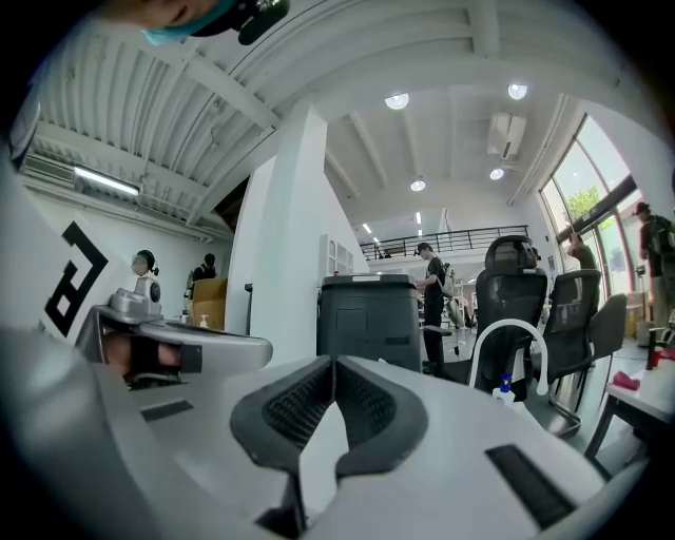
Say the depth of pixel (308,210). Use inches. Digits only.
29.9
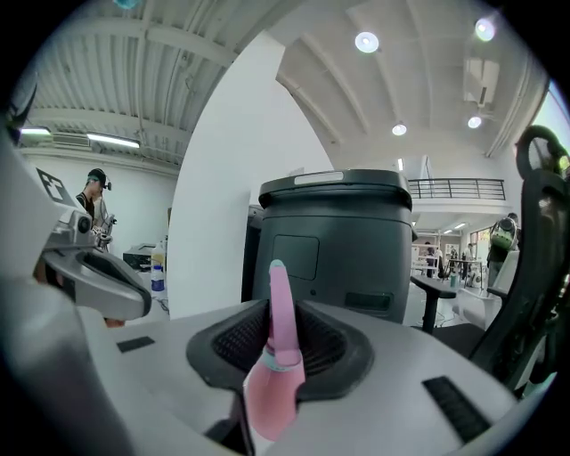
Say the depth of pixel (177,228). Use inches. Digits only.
11.6
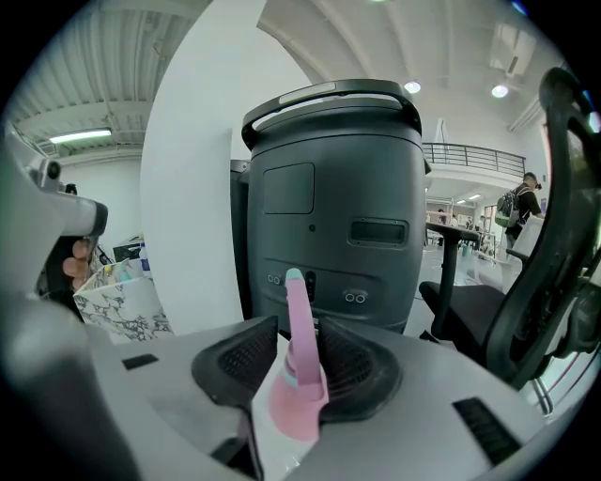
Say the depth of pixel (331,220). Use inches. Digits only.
12.0
